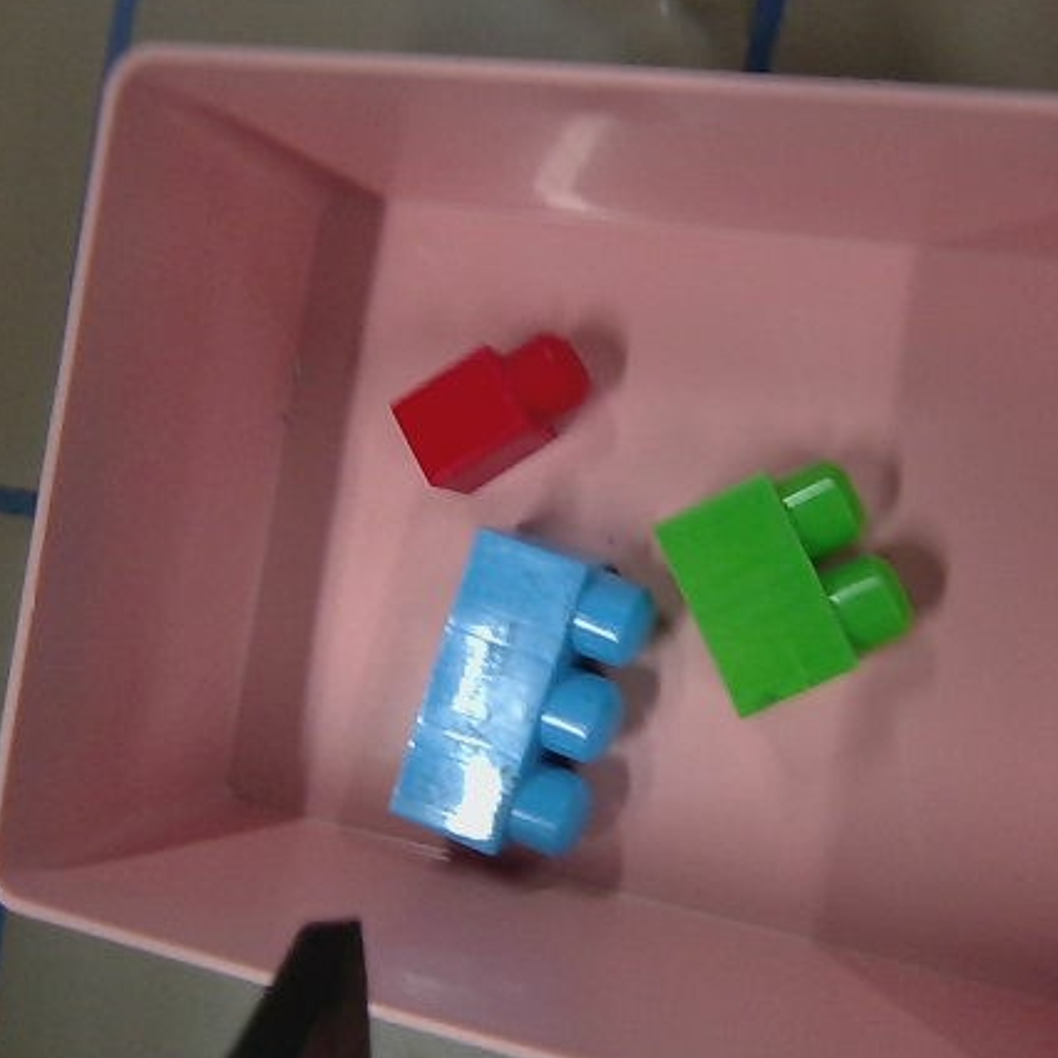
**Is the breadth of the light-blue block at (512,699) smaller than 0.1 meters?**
Yes

